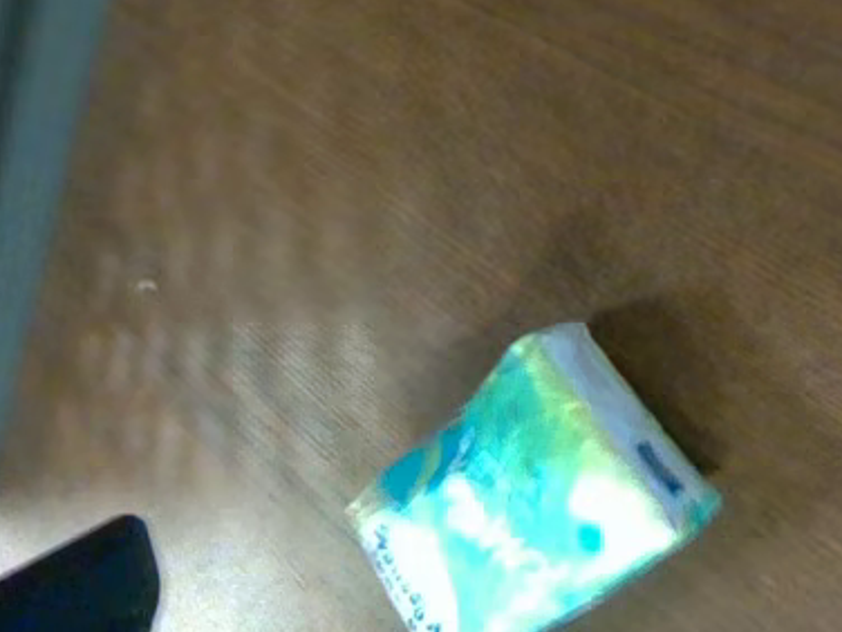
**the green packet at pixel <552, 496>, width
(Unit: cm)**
4.6 centimetres.

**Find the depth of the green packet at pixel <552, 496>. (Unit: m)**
0.141 metres.

